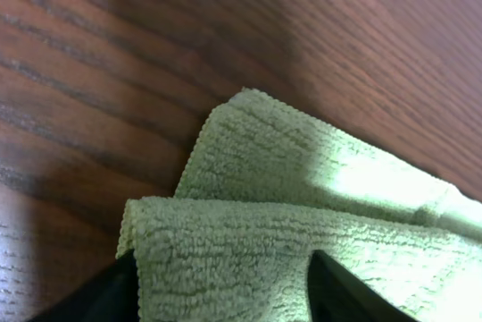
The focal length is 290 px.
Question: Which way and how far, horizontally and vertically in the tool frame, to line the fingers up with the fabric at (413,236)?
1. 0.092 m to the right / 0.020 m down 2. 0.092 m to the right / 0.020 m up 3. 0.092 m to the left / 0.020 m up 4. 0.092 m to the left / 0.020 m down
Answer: 1. 0.092 m to the right / 0.020 m down

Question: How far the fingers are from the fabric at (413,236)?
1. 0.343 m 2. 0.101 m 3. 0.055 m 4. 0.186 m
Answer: 2. 0.101 m

